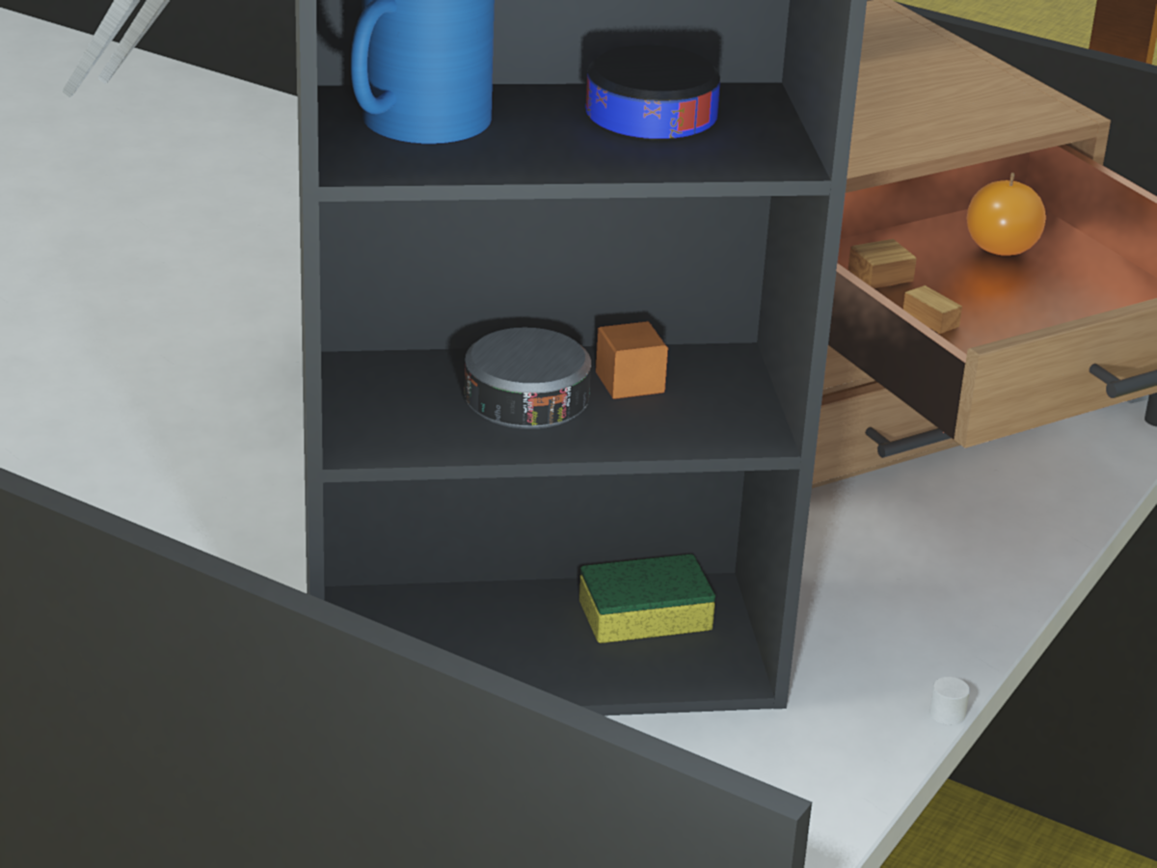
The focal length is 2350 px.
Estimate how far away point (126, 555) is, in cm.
156.0
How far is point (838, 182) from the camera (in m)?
1.449
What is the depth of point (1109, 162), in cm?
224.5
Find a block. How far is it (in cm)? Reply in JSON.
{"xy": [932, 309], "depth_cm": 174.3}
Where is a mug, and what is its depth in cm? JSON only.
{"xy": [424, 67], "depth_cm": 144.4}
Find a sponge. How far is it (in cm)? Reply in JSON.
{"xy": [646, 598], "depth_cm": 169.8}
